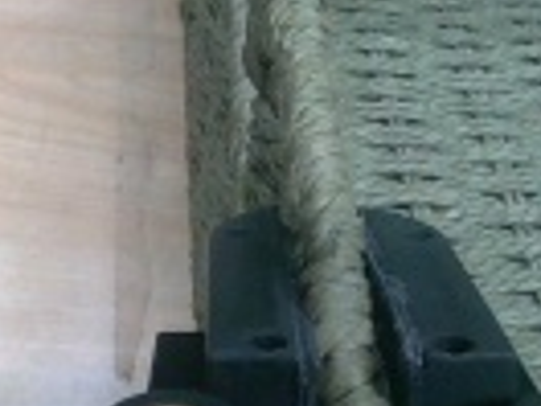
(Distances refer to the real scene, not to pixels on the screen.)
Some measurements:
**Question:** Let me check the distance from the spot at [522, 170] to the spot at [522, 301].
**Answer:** 4.2 cm.

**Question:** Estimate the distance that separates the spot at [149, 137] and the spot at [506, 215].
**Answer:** 9.6 cm.

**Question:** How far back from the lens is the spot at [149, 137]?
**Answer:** 24.1 cm.

